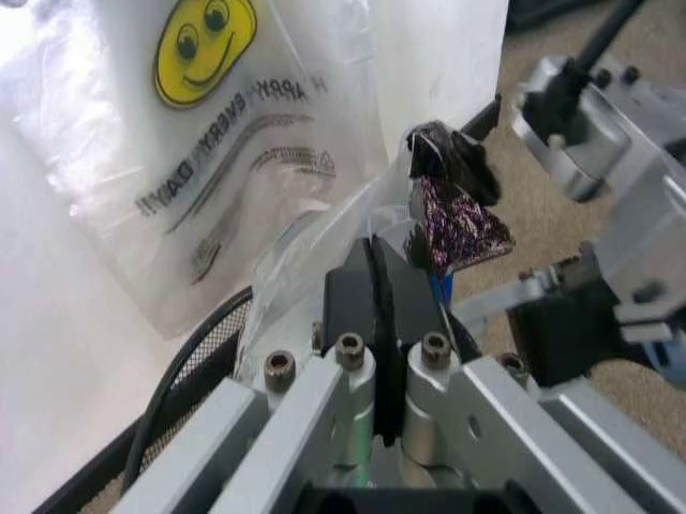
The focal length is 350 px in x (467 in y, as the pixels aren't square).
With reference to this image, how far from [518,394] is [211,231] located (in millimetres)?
332

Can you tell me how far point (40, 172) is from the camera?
0.294 metres

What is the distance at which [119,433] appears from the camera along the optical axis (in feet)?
1.556

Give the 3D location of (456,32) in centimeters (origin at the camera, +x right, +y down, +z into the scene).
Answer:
(17.6, -26.0, 53.6)

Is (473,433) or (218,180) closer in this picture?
(473,433)

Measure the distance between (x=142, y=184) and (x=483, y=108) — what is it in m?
0.615

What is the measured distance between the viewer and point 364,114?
336 mm

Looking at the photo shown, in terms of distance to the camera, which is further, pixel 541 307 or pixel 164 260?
pixel 164 260

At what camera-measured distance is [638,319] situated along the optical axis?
0.122 meters

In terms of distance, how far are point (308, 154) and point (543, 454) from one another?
355 millimetres

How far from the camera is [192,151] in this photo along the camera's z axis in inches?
12.33

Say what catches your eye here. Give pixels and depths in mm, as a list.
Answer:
- hanging bag (204, 161): 326 mm

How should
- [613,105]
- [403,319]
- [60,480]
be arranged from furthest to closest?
1. [60,480]
2. [613,105]
3. [403,319]

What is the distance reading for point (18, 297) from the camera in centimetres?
32.5

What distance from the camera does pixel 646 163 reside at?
0.396ft

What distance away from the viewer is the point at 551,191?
0.615m

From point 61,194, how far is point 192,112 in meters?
0.115

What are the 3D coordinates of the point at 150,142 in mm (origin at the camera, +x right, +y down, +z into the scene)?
(-157, -70, 284)
